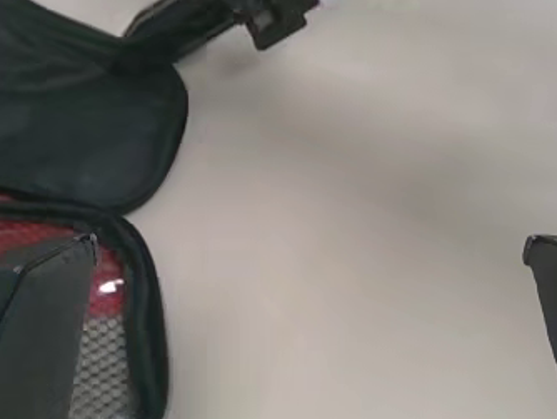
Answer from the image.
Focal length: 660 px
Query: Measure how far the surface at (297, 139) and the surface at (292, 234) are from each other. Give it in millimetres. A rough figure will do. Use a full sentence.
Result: The distance separating the surface at (297, 139) and the surface at (292, 234) is roughly 67 millimetres.
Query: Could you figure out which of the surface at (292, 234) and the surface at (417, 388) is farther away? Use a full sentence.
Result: Comparing how far the surface at (292, 234) and the surface at (417, 388) are from the camera, the farther is the surface at (292, 234).
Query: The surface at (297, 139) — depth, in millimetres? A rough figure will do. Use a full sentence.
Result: The camera depth at the surface at (297, 139) is 348 millimetres.
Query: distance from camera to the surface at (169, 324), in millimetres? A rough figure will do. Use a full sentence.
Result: The distance between the lens and the surface at (169, 324) is 259 millimetres.
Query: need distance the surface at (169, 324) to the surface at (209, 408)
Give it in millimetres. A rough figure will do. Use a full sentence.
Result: As the crow flies, the surface at (169, 324) to the surface at (209, 408) is 38 millimetres.
